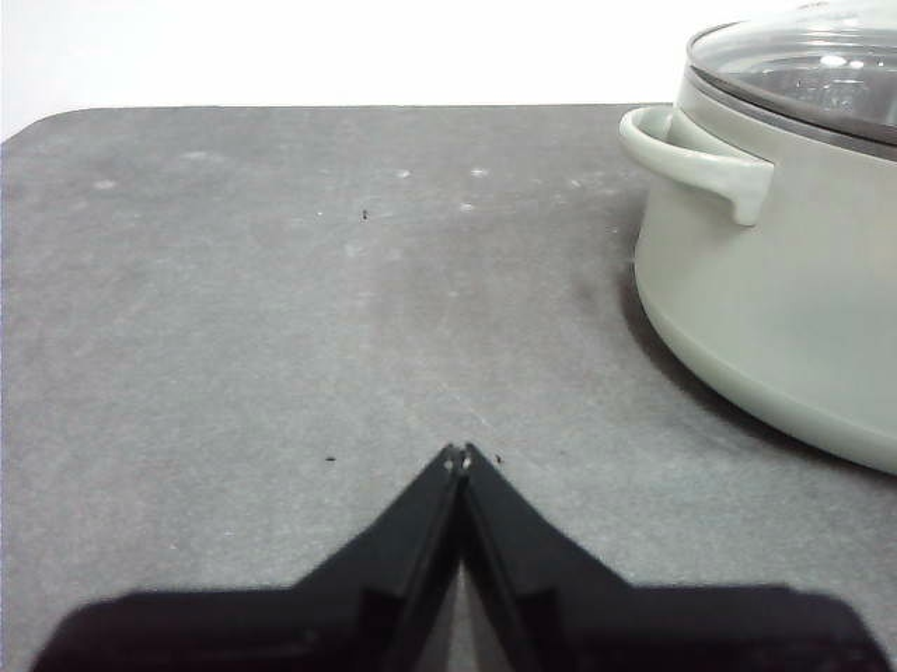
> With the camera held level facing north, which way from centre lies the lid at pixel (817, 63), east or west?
east
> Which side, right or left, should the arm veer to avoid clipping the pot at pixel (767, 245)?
left
